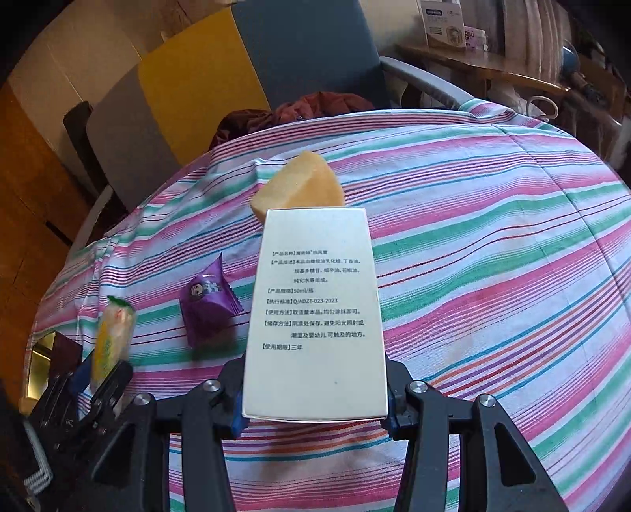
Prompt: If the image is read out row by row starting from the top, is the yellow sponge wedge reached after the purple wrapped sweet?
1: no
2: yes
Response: 1

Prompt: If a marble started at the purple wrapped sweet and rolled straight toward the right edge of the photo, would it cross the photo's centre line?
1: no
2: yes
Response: 2

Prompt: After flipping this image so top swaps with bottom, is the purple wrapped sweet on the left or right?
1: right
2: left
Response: 2

